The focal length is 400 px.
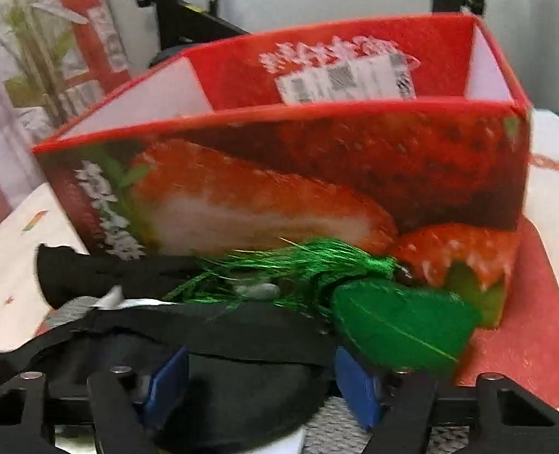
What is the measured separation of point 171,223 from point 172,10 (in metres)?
0.753

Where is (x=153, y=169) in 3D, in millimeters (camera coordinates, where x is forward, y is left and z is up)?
(220, 70, 33)

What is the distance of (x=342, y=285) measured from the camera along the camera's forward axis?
0.621 feet

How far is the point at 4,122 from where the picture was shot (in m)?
0.509

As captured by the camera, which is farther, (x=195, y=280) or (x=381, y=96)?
(x=381, y=96)

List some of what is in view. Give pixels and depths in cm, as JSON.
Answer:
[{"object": "strawberry box", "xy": [335, 179], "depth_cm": 18.2}, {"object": "black cloth", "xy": [237, 403], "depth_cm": 13.2}, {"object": "exercise bike", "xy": [182, 9], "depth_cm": 79.3}]

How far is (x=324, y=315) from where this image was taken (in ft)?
0.631

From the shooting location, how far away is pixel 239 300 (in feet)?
0.709

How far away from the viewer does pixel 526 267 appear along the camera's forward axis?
9.09 inches

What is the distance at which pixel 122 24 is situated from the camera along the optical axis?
1106 millimetres

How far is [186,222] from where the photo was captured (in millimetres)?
237

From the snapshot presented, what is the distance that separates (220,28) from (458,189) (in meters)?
0.796

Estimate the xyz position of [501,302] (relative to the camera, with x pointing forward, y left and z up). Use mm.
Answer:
(189, -116, -37)

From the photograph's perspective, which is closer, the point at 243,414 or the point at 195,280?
the point at 243,414

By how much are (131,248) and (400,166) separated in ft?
0.647

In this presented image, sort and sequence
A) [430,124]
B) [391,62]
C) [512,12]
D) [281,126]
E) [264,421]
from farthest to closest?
[512,12] → [391,62] → [281,126] → [430,124] → [264,421]

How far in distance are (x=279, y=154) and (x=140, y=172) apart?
0.090 m

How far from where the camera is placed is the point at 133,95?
350 mm
